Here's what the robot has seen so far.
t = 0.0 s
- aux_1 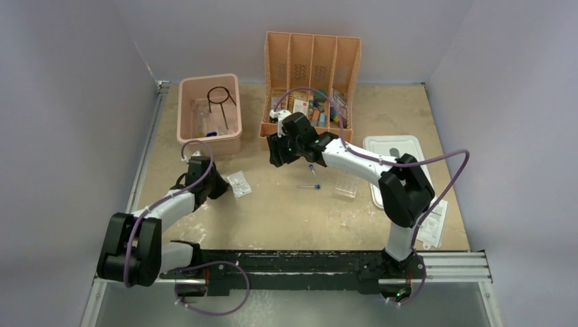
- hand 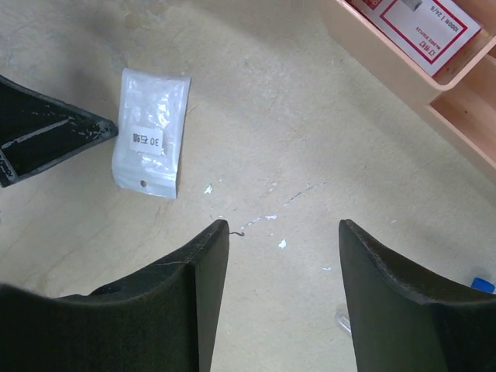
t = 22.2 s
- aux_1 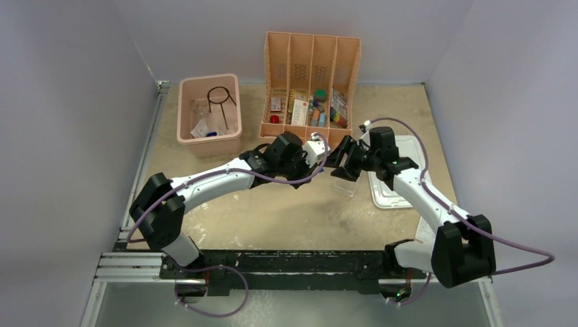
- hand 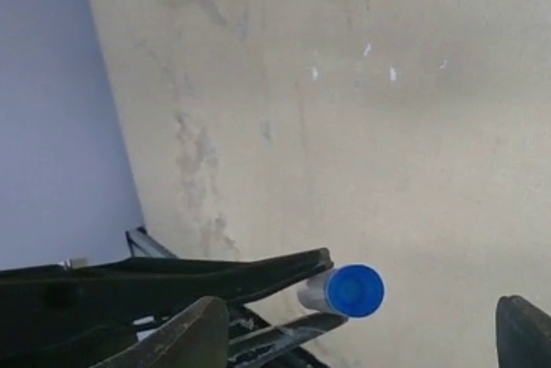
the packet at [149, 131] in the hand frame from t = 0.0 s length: 9.4cm
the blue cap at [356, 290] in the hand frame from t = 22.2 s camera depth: 16.0cm
